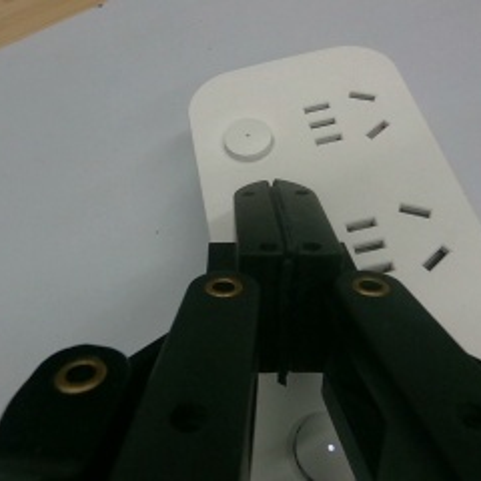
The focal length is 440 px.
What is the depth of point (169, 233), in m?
0.152
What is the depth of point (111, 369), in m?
0.061
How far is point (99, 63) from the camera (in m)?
0.199
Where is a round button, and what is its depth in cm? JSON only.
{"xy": [249, 139], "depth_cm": 12.6}
